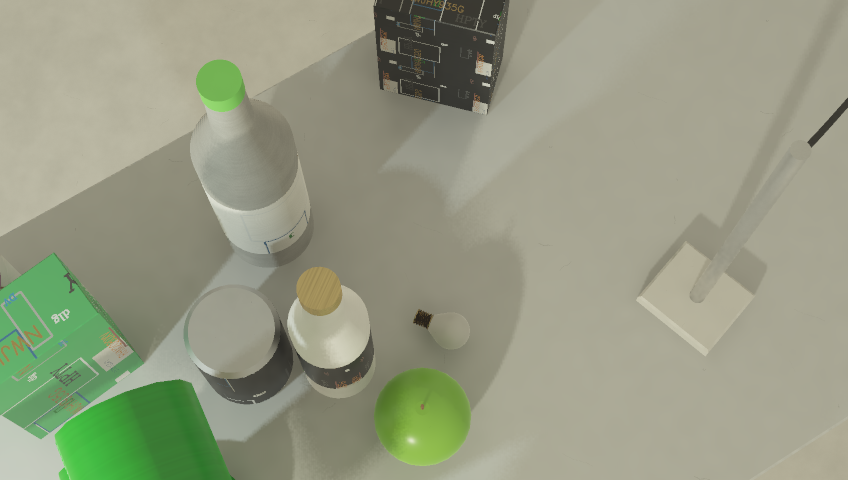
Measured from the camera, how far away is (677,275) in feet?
3.756

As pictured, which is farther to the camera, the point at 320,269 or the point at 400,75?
the point at 400,75

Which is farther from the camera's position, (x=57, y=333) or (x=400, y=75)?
(x=400, y=75)

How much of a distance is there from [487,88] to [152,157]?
299 millimetres

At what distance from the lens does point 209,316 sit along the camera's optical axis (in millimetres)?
1037

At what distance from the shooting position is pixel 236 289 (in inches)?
41.08

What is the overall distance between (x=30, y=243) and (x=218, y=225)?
161 millimetres

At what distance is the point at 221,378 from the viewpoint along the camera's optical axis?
102.8 centimetres

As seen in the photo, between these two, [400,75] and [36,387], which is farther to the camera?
[400,75]

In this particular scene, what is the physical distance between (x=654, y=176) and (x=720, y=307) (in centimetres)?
13.1

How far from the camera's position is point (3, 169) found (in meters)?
1.934

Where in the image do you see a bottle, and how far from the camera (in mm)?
(331, 334), 970 mm

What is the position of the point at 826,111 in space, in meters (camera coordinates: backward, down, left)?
(-1.206, -0.113, -0.356)

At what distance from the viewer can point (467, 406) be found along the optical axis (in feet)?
3.531

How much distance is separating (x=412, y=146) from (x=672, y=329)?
27.4cm

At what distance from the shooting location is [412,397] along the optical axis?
3.471 ft

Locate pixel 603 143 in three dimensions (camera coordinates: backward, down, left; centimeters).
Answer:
(-119.7, -8.5, -15.7)

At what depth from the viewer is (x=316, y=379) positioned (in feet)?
3.524
